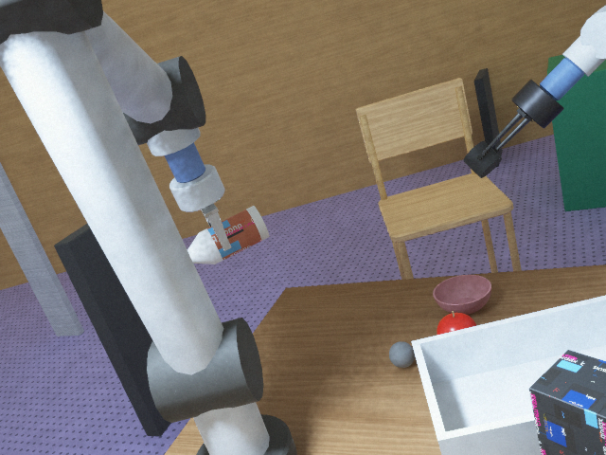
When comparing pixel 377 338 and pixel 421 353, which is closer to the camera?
pixel 421 353

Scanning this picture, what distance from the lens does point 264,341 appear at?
3.630 ft

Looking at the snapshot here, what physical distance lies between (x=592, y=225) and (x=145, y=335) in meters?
2.00

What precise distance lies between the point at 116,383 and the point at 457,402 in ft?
7.05

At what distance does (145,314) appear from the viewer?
661 mm

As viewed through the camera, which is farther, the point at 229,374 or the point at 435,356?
the point at 435,356

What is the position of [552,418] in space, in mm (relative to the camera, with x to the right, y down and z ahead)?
(228, 175, 541)

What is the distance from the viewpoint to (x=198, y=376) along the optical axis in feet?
2.30

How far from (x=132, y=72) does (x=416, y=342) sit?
0.52 metres

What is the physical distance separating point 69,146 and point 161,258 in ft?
0.49

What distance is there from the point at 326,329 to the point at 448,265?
1760mm

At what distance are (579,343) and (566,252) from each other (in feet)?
6.11

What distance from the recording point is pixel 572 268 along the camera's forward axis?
1.03 metres

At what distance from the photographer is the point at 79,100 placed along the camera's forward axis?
538 mm

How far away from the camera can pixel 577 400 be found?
516mm

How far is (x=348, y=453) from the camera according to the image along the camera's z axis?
2.567 feet

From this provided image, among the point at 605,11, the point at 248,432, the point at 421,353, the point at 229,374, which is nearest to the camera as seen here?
the point at 229,374

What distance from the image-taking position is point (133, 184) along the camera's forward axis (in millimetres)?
589

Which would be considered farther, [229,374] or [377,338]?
[377,338]

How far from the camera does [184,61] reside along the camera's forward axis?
34.78 inches

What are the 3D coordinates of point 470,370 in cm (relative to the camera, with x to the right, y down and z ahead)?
(23.9, 20.4, 84.5)

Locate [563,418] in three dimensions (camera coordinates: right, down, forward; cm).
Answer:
(23.4, 17.1, 52.9)

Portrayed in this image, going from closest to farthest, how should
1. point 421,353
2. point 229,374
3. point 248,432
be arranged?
point 229,374, point 248,432, point 421,353
